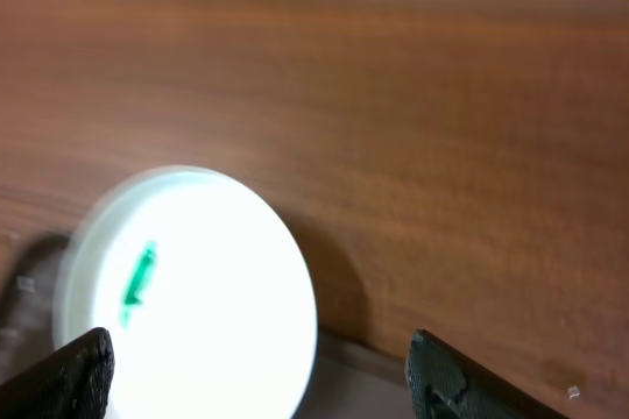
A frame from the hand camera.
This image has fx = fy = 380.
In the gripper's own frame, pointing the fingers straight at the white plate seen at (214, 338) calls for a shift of 3cm to the left and 13cm down.
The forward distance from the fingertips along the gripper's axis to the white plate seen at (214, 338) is 14cm.
